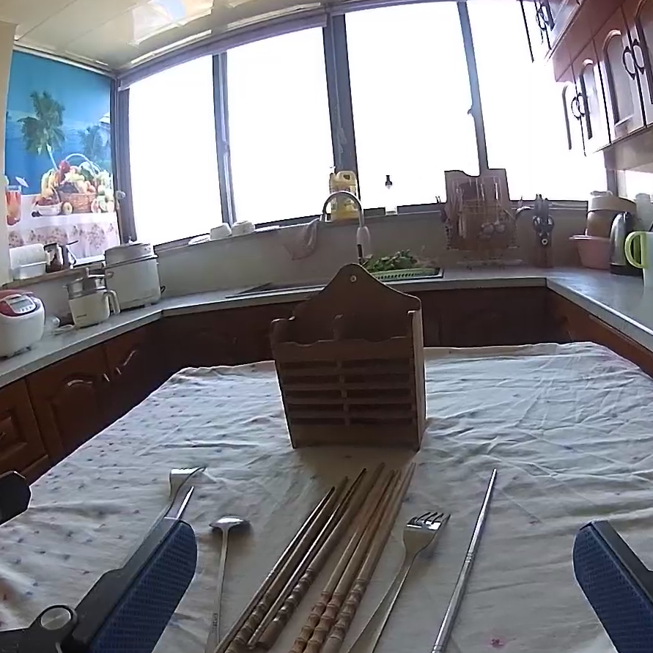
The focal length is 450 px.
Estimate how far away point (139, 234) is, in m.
2.259
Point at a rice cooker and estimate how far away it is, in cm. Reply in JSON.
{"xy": [1, 322], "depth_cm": 99.7}
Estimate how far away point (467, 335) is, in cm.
147.2
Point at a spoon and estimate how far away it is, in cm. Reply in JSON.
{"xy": [225, 524], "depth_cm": 33.9}
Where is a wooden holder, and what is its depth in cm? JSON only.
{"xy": [347, 352], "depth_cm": 43.6}
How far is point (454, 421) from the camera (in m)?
0.504
